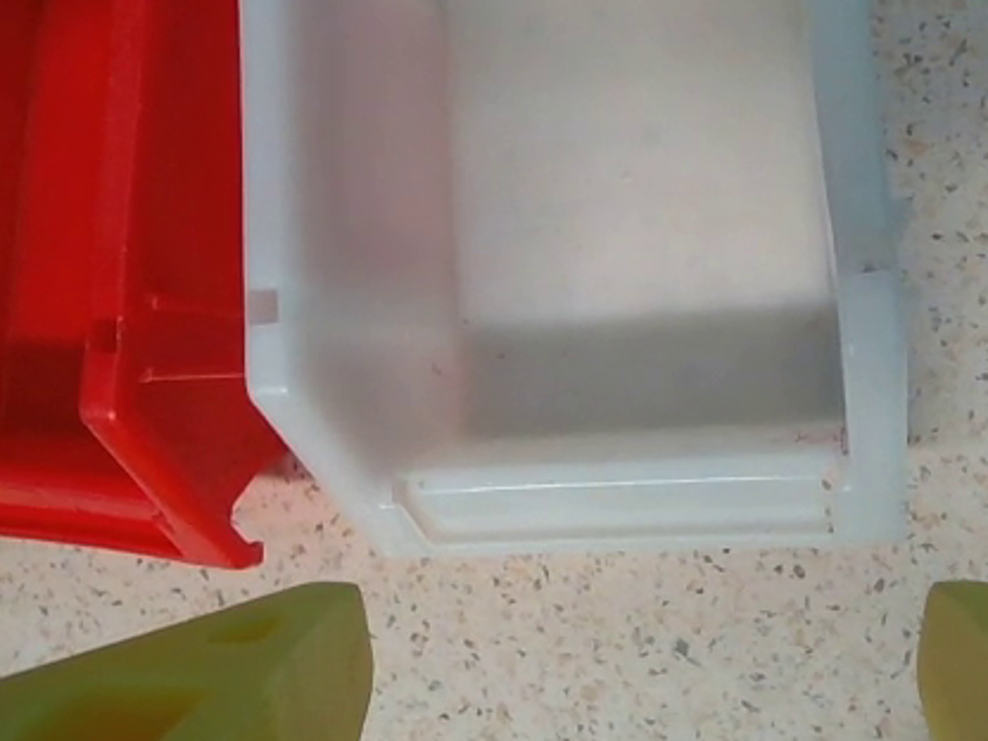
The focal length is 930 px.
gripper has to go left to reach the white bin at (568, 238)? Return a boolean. True
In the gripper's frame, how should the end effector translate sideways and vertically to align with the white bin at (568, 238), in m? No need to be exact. 0.02 m left, then 0.03 m down
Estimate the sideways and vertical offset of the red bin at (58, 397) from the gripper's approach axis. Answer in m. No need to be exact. 0.17 m left, then 0.08 m down
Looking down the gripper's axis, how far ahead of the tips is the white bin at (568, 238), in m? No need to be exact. 0.16 m
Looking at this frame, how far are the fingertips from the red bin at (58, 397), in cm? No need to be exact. 25 cm
